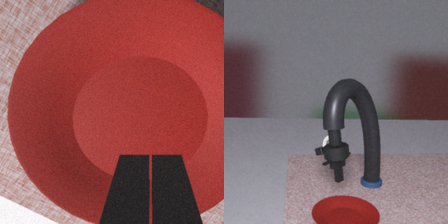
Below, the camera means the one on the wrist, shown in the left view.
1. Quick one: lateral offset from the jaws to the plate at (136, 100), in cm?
left: 1.2
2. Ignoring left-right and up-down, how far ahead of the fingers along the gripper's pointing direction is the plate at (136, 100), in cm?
11.8
